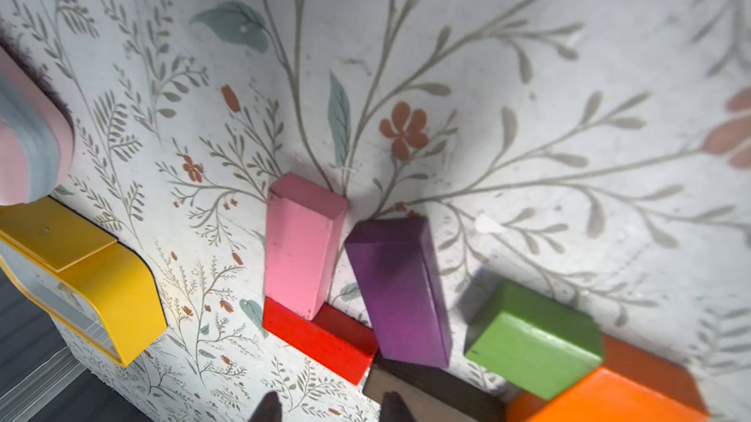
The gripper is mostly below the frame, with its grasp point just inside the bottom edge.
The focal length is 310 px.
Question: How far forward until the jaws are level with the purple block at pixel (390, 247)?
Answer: 2.9 centimeters.

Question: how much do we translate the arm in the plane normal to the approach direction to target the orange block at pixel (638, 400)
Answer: Right by 9.3 centimeters and up by 0.2 centimeters.

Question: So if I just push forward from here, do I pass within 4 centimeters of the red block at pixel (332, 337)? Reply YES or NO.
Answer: YES.

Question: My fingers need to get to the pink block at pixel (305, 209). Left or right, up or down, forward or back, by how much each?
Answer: Left by 1.2 centimeters, up by 4.5 centimeters and forward by 4.1 centimeters.

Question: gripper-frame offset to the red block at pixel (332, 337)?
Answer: Left by 0.3 centimeters, down by 2.1 centimeters and forward by 5.0 centimeters.

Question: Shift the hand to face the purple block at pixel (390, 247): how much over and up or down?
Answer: Right by 1.7 centimeters and up by 3.8 centimeters.

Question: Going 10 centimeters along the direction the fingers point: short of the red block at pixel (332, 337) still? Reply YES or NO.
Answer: NO.

